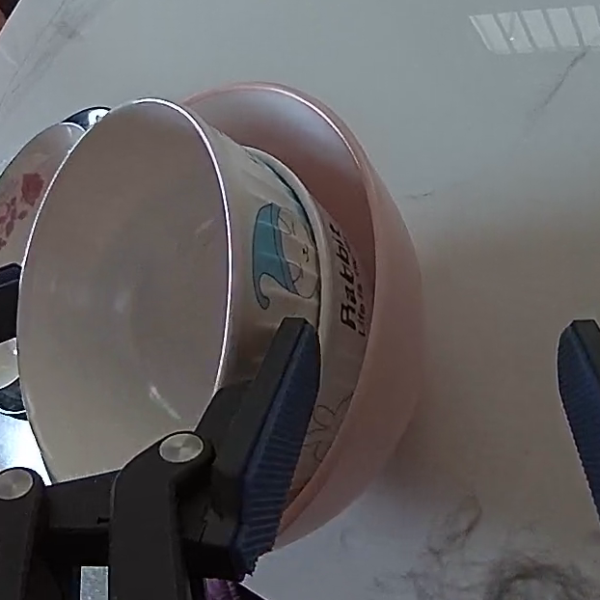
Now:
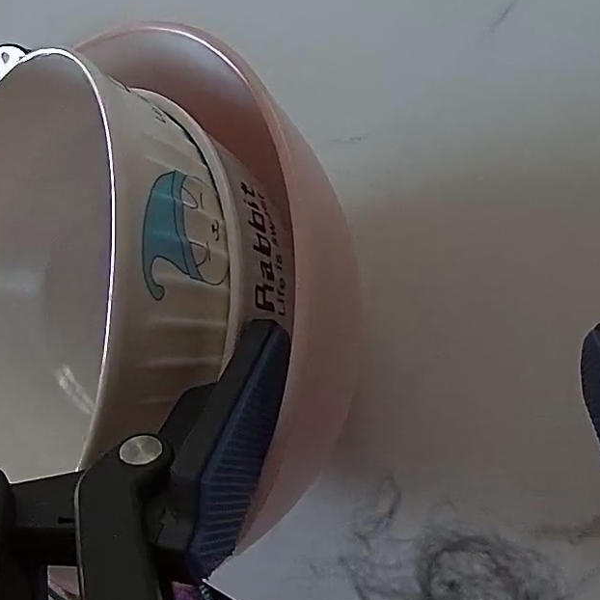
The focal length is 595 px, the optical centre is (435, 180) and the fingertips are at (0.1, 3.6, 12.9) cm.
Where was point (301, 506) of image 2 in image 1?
[359, 515]
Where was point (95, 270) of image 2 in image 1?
[181, 294]
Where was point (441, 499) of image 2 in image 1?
[521, 523]
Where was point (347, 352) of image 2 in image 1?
[410, 372]
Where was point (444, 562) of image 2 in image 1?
[516, 589]
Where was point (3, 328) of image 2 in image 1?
[95, 343]
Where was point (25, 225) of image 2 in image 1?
[117, 252]
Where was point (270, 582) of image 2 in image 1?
out of view
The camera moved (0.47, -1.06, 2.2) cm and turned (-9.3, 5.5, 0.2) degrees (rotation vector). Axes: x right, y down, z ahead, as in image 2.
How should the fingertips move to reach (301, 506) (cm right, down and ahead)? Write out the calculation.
In image 1: (359, 515)
Lens distortion: too large to triangulate
Depth by eye ~ 17.0 cm
Right of the camera ~ -4.4 cm
Down from the camera ~ 10.7 cm
From the fingertips = (right, down, depth) - fingertips = (-4.4, 10.7, 17.0) - (0.1, 3.6, 12.9) = (-4.5, 7.1, 4.1) cm
Between the fingers? no
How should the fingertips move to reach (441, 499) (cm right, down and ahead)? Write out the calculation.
In image 1: (521, 523)
Lens distortion: too large to triangulate
Depth by eye ~ 15.9 cm
Right of the camera ~ 0.2 cm
Down from the camera ~ 9.5 cm
From the fingertips = (right, down, depth) - fingertips = (0.2, 9.5, 15.9) - (0.1, 3.6, 12.9) = (0.1, 5.9, 3.0) cm
Between the fingers? no
